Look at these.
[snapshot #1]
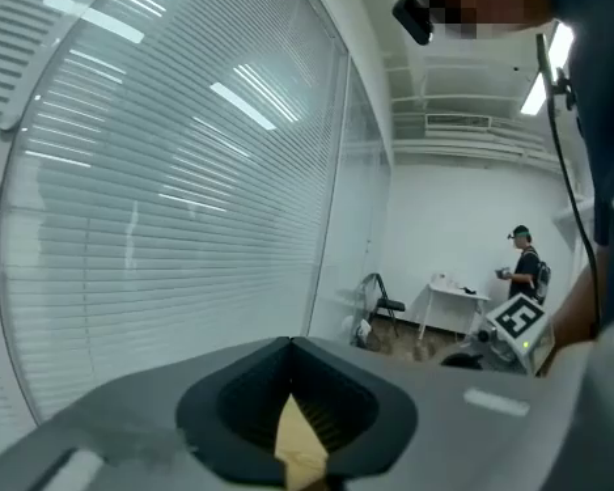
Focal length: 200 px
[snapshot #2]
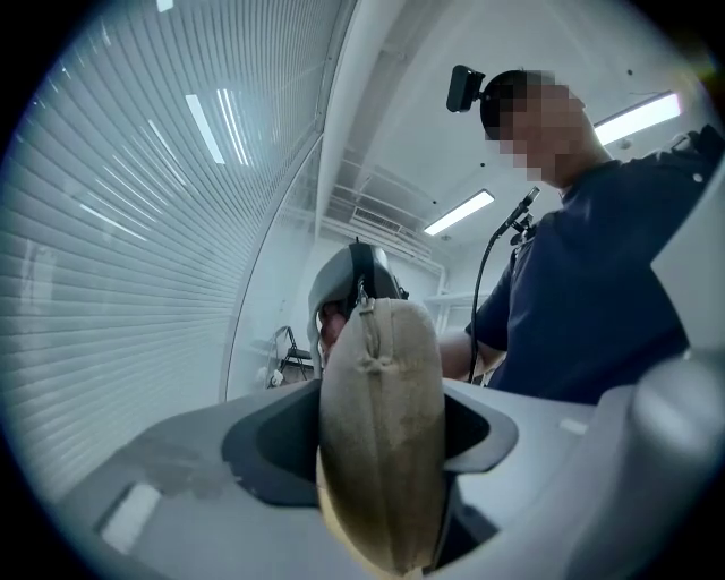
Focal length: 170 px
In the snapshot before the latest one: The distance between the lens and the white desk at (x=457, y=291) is 8.8 ft.
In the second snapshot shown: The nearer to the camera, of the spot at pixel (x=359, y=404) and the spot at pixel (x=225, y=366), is the spot at pixel (x=359, y=404).
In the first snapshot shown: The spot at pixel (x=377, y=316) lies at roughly 10.2 ft from the camera.
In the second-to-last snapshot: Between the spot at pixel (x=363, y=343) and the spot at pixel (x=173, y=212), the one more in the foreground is the spot at pixel (x=173, y=212).
